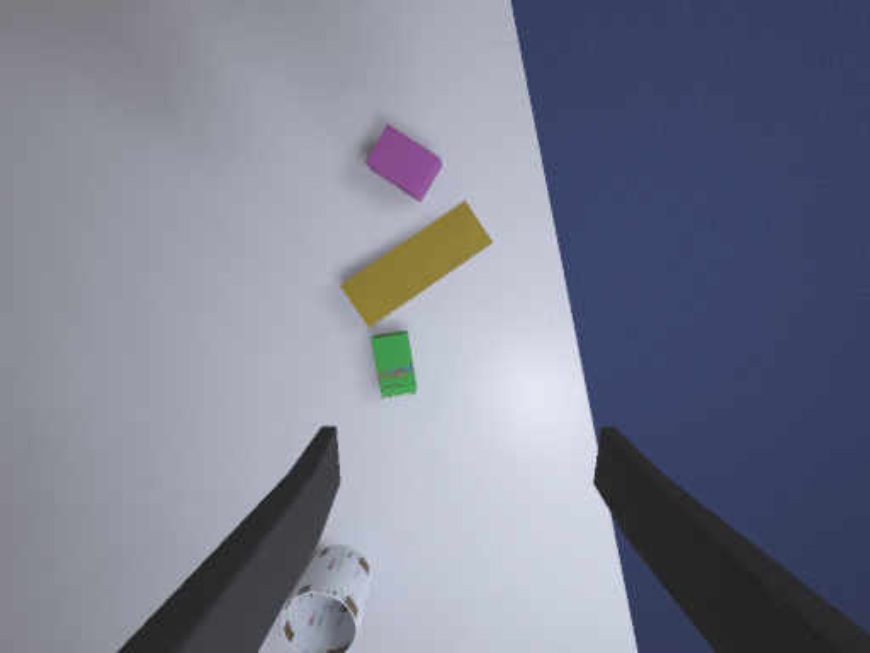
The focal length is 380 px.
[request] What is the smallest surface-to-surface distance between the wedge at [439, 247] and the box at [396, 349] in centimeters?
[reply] 1
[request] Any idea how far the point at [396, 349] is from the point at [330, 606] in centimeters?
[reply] 29
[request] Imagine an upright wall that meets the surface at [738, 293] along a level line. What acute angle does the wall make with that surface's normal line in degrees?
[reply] 0
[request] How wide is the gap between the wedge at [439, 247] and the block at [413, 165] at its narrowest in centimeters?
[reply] 2
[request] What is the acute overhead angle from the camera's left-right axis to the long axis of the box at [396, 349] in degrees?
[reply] 81
